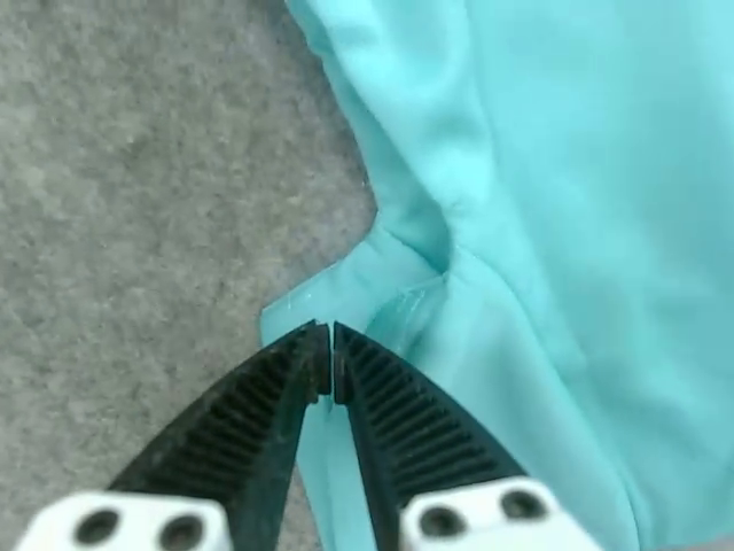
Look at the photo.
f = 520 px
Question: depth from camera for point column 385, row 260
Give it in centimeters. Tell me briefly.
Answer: Point column 385, row 260 sits 14.4 cm from the camera.

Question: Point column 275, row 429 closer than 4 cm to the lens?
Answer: No.

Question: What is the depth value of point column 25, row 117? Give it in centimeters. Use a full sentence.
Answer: Point column 25, row 117 lies at roughly 12.9 cm from the camera.

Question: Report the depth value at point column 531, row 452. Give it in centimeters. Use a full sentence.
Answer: The camera's distance to point column 531, row 452 comes out to 15.8 cm.

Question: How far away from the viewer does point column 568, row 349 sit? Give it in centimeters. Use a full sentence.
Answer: The camera sees point column 568, row 349 at a depth of 15.5 cm.

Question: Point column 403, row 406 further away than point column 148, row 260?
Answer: No.

